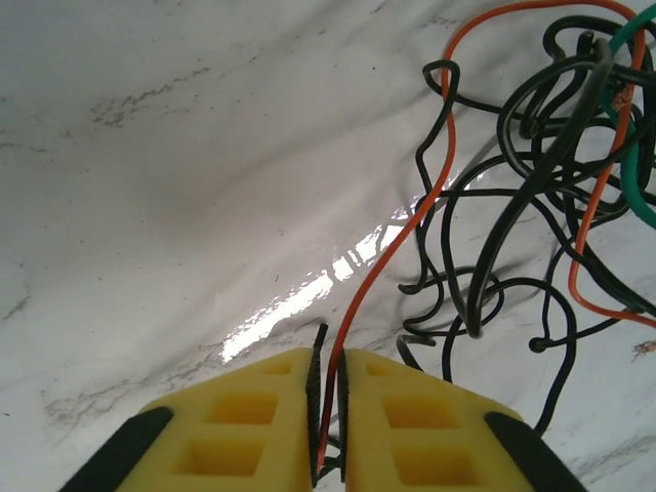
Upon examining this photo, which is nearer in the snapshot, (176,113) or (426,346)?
(176,113)

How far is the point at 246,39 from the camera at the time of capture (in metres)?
0.096

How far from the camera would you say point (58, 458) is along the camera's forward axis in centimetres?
13.4

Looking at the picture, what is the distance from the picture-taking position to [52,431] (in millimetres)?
129

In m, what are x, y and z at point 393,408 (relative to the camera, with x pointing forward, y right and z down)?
(0.072, 0.012, 0.029)

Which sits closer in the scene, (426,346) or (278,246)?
(278,246)

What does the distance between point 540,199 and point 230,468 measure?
12.3 cm

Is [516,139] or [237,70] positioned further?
[516,139]

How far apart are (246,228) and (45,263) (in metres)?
0.055

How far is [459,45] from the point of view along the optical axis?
10.8 cm

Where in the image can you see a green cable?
(630, 188)

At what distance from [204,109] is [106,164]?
2.9 centimetres

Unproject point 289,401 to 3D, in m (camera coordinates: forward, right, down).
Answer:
(0.068, -0.006, 0.027)

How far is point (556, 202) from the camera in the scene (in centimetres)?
13.3

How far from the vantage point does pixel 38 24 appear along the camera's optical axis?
87mm

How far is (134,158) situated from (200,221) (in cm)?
2.3

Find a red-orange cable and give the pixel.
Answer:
[410, 220]

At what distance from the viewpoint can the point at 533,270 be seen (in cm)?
14.5

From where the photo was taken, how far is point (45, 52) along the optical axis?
0.089 m
